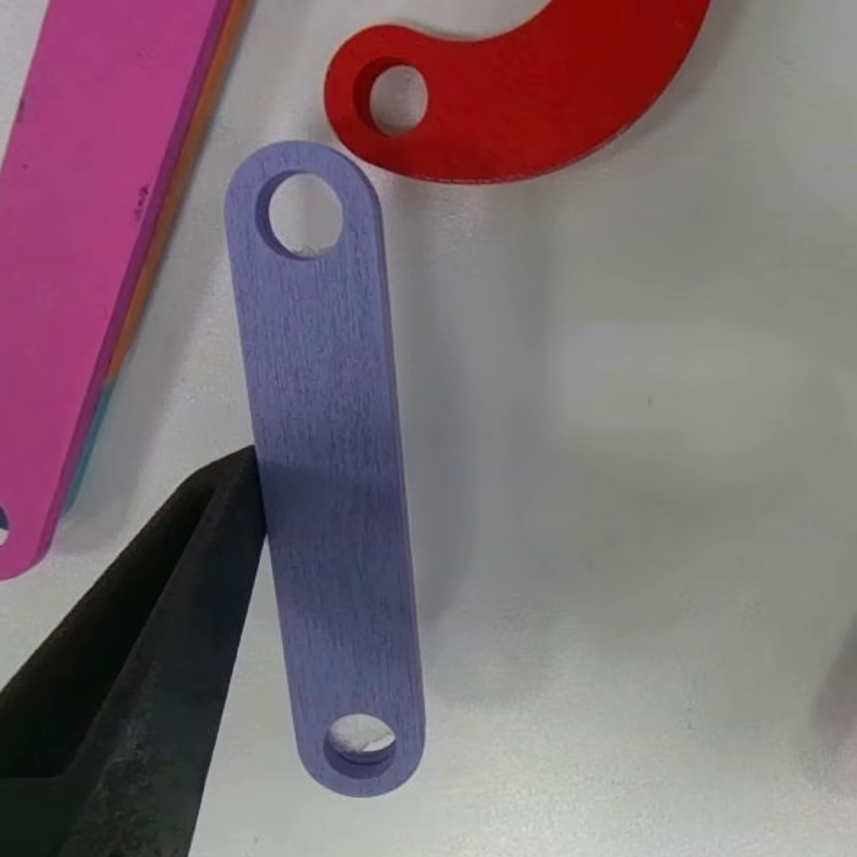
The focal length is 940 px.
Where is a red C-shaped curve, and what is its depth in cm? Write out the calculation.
Pixel: (543, 89)
Opposite edges: (330, 119), (677, 69)
Size in pixels = sqrt((677 - 330)^2 + (119 - 69)^2) = 351 px
Actual size ≈ 4.7 cm
Depth = focal length * actual size / size in pixels = 940 * 4.7 / 351 = 12.6 cm
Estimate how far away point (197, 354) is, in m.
0.14
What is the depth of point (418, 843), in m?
0.16
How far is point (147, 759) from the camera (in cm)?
8.3
